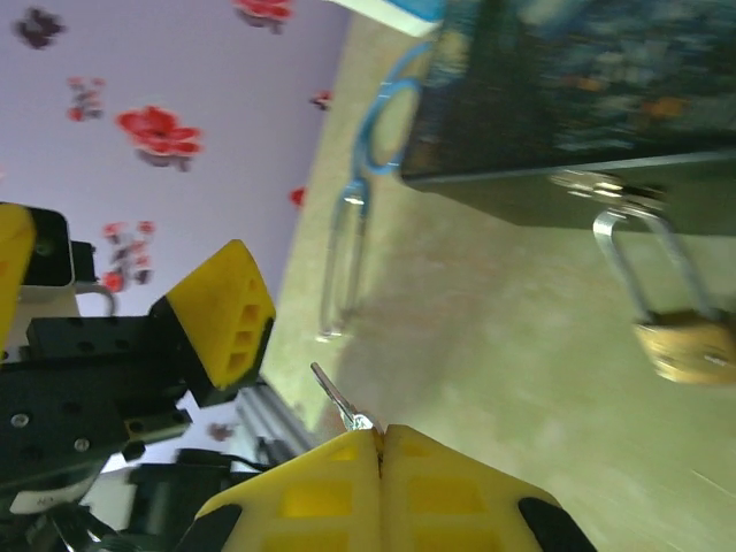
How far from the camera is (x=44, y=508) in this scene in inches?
7.16

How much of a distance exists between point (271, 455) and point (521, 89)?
498mm

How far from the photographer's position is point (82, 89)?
62.3 centimetres

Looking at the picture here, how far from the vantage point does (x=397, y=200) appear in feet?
1.389

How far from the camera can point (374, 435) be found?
0.282ft

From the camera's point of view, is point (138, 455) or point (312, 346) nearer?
point (138, 455)

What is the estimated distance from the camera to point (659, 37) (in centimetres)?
12.2

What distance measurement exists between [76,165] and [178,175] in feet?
0.440

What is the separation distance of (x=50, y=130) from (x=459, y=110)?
64.3 centimetres

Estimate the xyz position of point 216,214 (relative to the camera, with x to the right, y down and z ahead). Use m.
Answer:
(-0.246, -0.099, 0.712)

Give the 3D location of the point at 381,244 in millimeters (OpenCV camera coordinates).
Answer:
(10, -31, 431)

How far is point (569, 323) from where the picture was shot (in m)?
0.226

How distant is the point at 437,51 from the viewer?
9.32 inches

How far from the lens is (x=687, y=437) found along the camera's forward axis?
169 mm

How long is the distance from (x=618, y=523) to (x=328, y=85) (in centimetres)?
75.9

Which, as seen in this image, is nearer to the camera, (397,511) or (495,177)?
(397,511)

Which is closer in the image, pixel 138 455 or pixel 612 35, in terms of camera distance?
pixel 612 35

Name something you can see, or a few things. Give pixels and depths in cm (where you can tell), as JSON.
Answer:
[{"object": "small dark grey metal key", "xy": [337, 399]}, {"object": "silvery shackle", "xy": [687, 345], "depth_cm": 15.6}]
